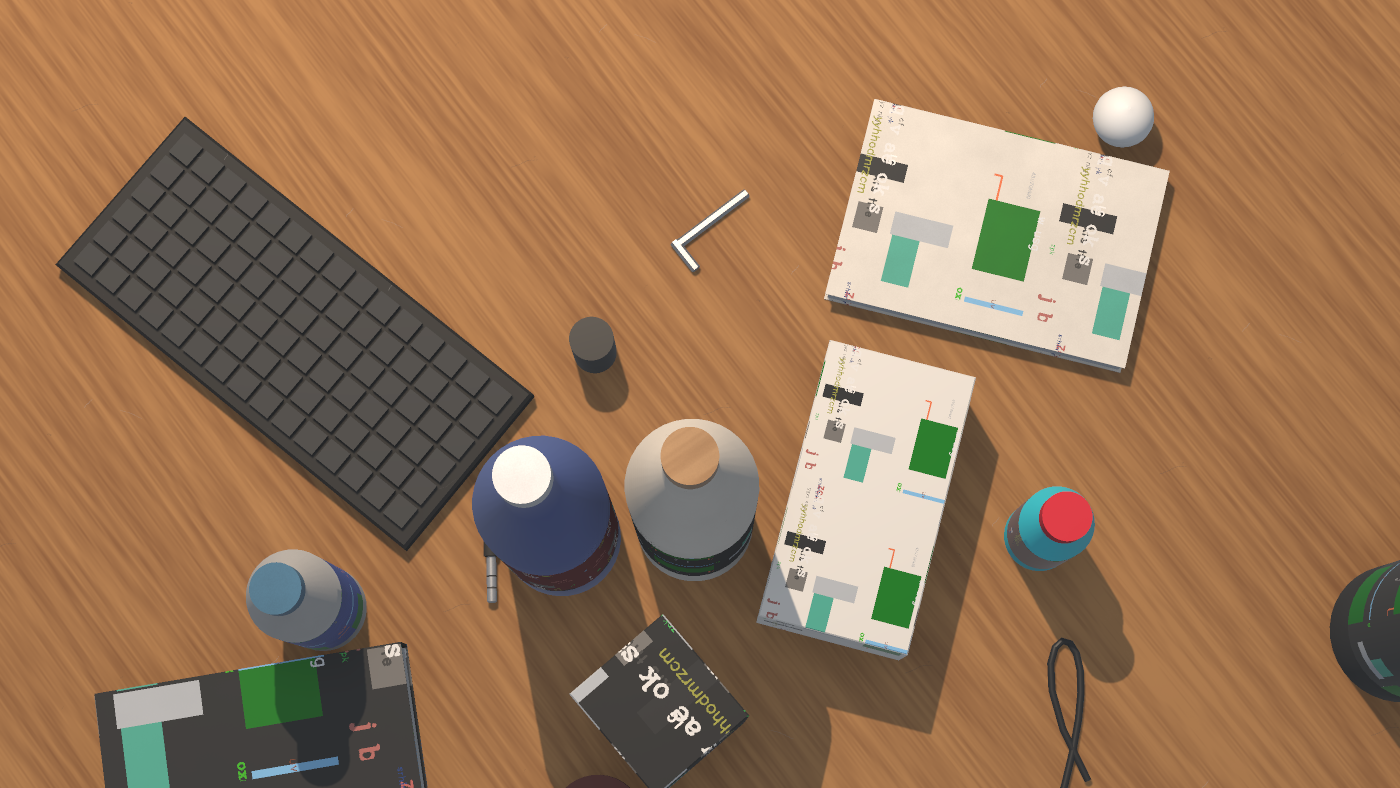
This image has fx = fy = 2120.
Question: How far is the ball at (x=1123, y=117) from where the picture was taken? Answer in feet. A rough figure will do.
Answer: About 5 ft.

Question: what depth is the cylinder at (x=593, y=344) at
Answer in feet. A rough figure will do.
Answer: The depth is 4 ft.

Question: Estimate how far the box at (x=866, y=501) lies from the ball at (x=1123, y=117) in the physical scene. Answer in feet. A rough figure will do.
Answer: About 1 ft apart.

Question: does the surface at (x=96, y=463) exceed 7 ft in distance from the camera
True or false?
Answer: False.

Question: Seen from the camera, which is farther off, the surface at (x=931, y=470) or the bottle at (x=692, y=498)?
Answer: That's the surface at (x=931, y=470).

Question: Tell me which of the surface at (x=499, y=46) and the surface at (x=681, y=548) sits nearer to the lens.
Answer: The surface at (x=681, y=548) is nearer.

